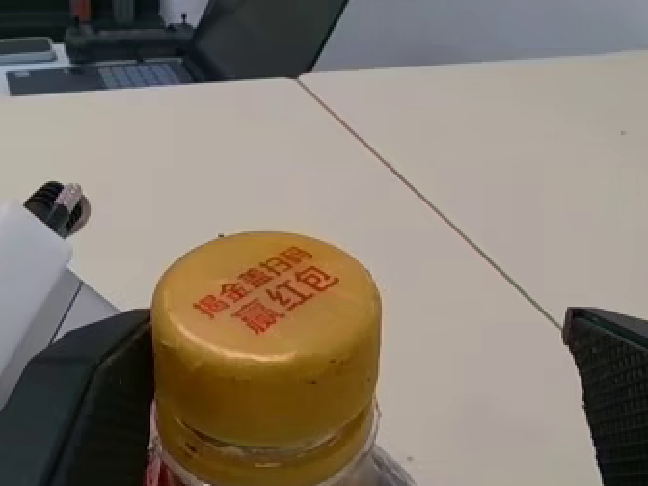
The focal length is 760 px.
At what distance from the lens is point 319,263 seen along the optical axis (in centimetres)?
9.6

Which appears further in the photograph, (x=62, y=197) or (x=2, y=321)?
(x=62, y=197)

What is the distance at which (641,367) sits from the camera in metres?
0.085

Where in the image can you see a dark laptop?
(269, 0)

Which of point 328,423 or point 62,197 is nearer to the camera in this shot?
point 328,423

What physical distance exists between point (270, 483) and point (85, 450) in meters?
0.027

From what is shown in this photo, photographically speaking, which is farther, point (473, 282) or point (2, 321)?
point (473, 282)

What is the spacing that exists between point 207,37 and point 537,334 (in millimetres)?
731

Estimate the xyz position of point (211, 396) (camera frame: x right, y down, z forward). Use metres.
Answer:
(-0.013, 0.017, 0.083)

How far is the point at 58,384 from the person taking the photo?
7.2 cm

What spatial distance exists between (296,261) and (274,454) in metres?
0.025

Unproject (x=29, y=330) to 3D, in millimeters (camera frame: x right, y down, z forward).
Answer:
(-39, 12, 99)

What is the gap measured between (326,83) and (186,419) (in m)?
0.548

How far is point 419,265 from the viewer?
0.390 metres

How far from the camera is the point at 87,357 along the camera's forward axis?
0.076m

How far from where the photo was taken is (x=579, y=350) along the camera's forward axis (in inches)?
3.89

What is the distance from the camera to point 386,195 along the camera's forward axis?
17.86 inches

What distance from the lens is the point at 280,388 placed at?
0.081 meters
